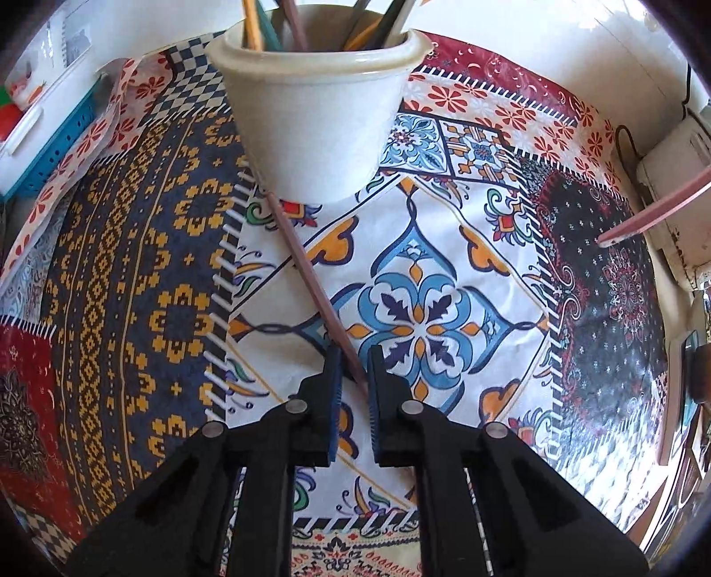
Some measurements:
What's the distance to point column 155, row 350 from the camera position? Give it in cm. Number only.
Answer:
11.5
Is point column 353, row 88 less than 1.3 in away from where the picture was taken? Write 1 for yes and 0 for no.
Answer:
0
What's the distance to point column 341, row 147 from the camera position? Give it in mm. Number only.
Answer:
110
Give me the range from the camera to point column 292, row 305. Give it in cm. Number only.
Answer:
13.3
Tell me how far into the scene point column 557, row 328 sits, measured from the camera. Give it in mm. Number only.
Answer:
148
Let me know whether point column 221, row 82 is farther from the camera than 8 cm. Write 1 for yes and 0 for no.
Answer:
1
